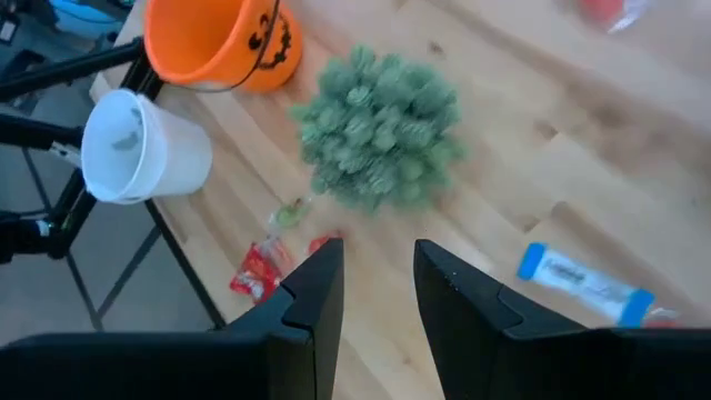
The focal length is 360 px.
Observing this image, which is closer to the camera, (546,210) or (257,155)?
(546,210)

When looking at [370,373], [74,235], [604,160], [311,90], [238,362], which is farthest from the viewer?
[74,235]

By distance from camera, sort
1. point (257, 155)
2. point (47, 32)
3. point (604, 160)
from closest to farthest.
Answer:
1. point (604, 160)
2. point (257, 155)
3. point (47, 32)

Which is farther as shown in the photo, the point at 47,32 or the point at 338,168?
the point at 47,32

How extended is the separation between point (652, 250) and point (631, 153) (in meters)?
0.081

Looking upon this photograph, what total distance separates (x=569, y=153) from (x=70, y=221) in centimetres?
83.6

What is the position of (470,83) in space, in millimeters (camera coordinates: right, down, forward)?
(119, -116, 367)

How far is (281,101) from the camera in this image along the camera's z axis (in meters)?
0.485

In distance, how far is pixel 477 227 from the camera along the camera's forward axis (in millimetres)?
355

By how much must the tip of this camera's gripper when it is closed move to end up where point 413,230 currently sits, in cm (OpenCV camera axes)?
(5.4, 1.6, 27.7)

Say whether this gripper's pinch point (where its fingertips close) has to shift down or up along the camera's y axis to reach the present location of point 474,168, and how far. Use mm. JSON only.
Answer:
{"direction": "up", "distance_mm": 48}

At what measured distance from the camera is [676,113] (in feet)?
0.944

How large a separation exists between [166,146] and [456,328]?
0.469 metres

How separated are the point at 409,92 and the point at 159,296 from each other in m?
2.004

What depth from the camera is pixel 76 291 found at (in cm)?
229.5

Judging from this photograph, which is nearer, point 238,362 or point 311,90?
point 238,362

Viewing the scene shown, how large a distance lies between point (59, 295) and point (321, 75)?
2.932 meters

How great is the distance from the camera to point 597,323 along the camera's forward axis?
0.302 metres

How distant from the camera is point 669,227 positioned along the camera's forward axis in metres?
0.285

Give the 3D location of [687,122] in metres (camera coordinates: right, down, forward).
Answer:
(0.265, -0.059, 0.284)

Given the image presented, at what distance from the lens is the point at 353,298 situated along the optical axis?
0.414 metres

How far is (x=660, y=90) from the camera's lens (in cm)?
29.3

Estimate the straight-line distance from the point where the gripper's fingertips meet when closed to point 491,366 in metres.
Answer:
0.049

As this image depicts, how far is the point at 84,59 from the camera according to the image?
518mm

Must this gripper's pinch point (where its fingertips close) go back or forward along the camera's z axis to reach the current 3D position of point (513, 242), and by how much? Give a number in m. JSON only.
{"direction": "forward", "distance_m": 0.230}

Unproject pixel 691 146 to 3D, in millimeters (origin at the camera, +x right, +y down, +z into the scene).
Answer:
(266, -40, 282)

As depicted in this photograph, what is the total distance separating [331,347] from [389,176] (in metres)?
0.204
